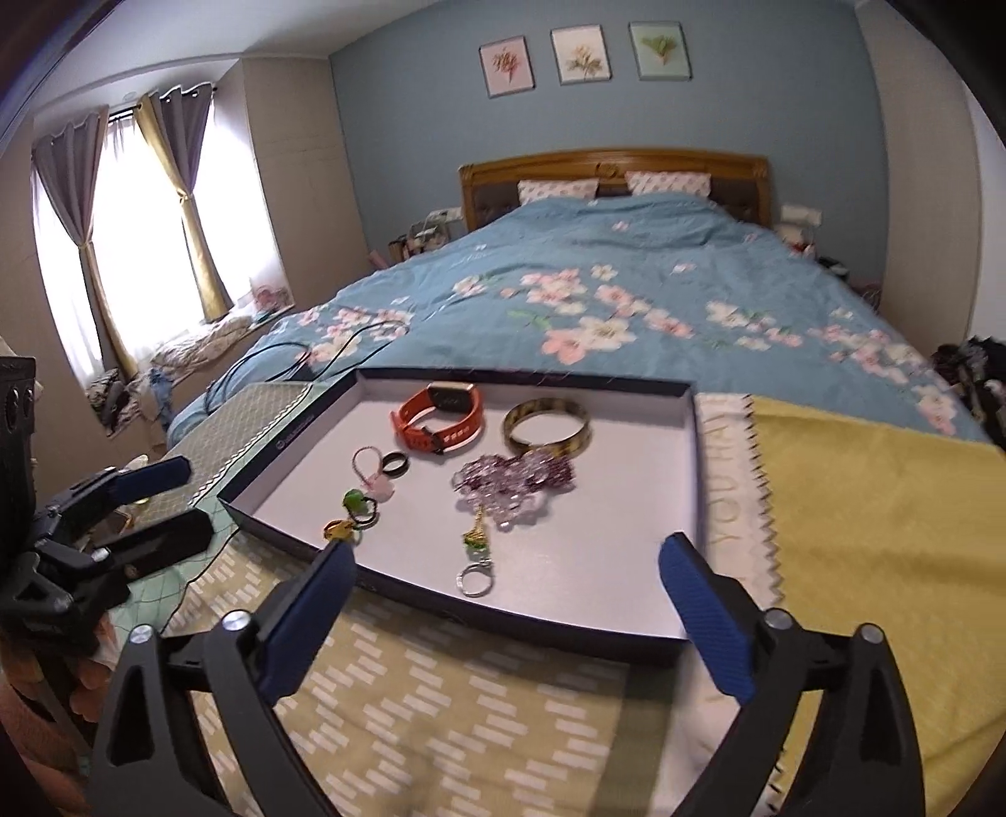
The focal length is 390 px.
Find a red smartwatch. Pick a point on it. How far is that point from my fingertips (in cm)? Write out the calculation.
Where the fingertips would meet: pixel (508, 541), depth ~ 12.9 cm
Red smartwatch: pixel (456, 398), depth ~ 30.2 cm
Ahead = object depth - fingertip depth = 30.2 - 12.9 = 17.3 cm
Right of the fingertips ~ -3.9 cm
Down from the fingertips ~ -6.5 cm
Straight-line distance = sqrt(ahead**2 + right**2 + down**2) = sqrt(17.3**2 + (-3.9)**2 + (-6.5)**2) = 18.9 cm
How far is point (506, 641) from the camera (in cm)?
15.8
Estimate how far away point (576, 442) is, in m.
0.253
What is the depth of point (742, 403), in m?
0.252
